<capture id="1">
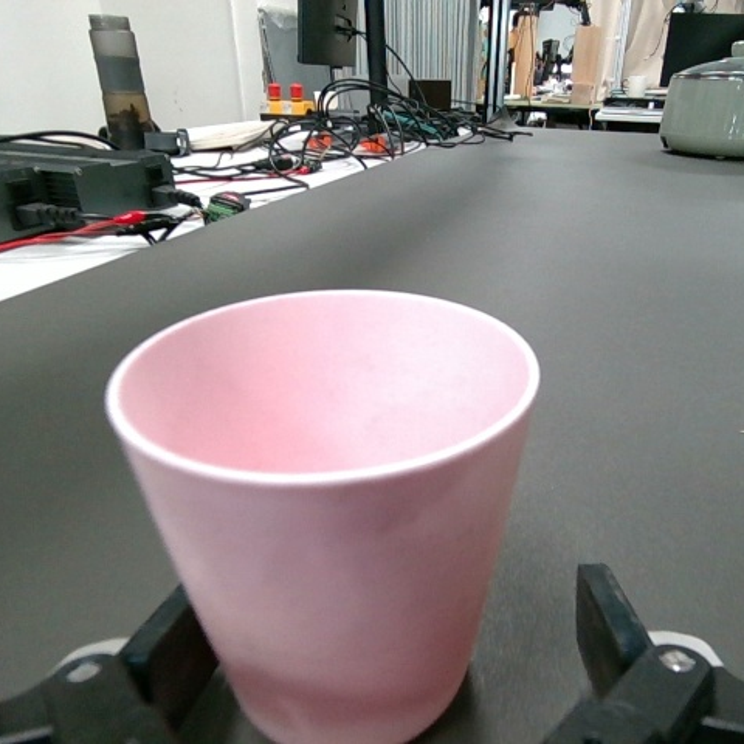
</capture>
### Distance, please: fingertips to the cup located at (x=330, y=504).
9.6 cm

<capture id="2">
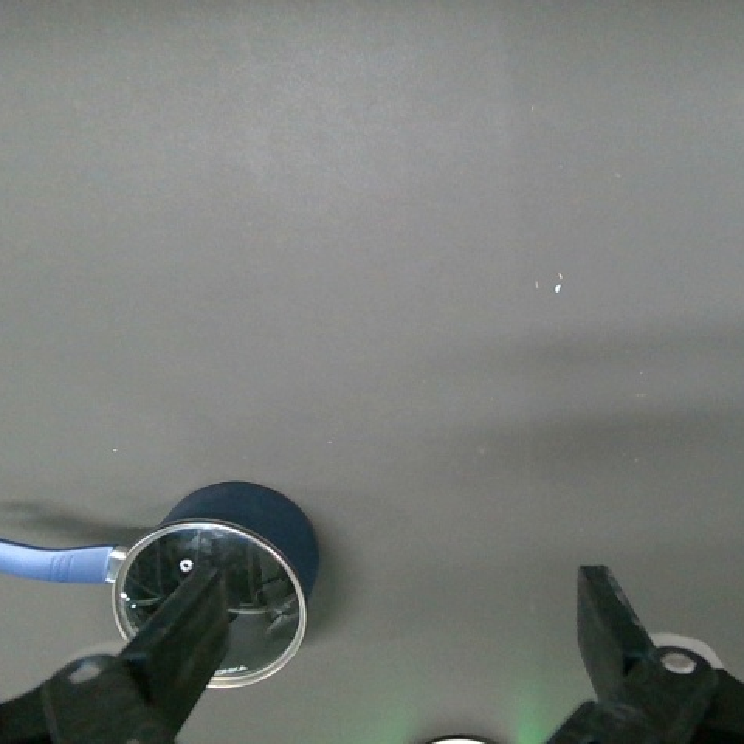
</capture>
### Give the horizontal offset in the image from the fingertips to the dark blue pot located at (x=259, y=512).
left 15.9 cm

